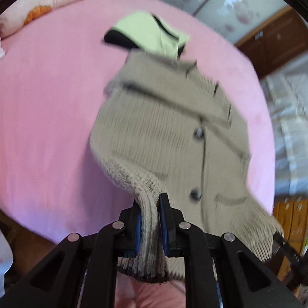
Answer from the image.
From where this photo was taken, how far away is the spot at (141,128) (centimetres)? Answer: About 31.6 centimetres
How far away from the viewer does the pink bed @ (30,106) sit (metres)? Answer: About 0.221 metres
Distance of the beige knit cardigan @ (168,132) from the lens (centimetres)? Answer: About 34.2 centimetres
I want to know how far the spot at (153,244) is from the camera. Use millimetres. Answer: About 83 millimetres
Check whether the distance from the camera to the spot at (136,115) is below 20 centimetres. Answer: No
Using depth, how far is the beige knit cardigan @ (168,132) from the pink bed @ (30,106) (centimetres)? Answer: About 33.0 centimetres
